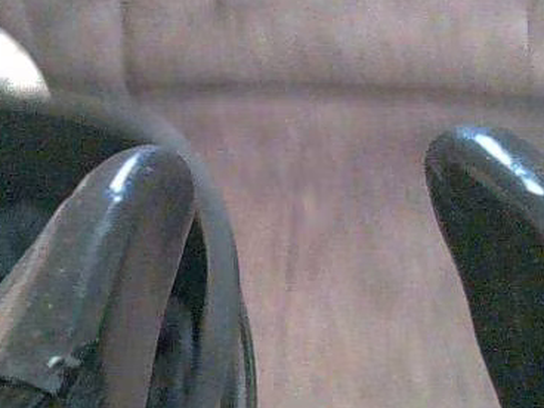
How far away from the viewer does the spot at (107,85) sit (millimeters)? It's 917 mm away.
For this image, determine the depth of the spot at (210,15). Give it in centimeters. Looks like 83.4 cm.
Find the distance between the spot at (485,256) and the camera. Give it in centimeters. 8.4 cm.
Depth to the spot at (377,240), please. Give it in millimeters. 590 mm from the camera.
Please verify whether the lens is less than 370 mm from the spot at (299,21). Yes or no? No
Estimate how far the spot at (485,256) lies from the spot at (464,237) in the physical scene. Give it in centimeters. It's about 0.7 cm.
